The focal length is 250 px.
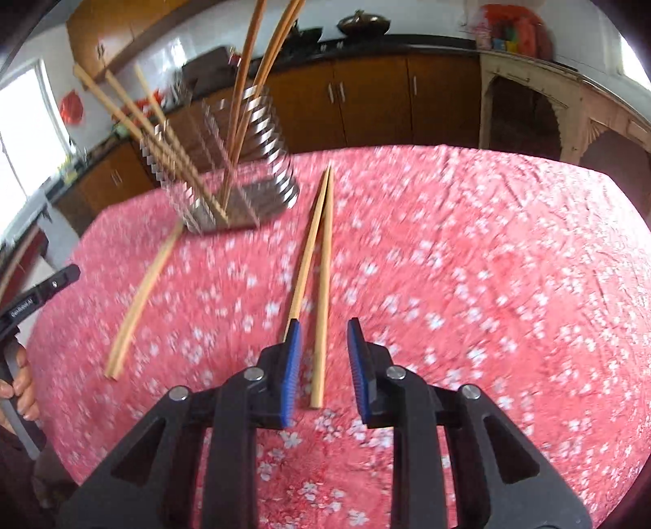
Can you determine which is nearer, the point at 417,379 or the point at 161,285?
the point at 417,379

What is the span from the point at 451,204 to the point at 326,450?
0.768 ft

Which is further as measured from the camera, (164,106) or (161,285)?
(164,106)

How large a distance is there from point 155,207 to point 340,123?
1144 millimetres

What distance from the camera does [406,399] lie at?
0.207ft

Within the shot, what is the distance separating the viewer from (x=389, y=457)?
0.336 ft

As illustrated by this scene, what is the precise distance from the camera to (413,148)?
309mm

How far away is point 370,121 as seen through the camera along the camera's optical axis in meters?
1.174

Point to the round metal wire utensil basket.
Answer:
(223, 162)

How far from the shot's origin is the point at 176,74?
1.305m

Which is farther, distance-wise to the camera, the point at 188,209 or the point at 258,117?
the point at 188,209

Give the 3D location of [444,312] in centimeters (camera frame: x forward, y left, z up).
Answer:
(15.3, -8.1, -3.2)

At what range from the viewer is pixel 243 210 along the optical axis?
0.236 meters

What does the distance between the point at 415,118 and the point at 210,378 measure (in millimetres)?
1420

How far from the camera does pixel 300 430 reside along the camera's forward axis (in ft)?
0.398

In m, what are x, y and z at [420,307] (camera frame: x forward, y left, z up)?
(0.159, -0.065, -0.029)

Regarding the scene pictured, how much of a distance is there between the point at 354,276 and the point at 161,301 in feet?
0.618

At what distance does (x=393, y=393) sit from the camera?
2.76 inches
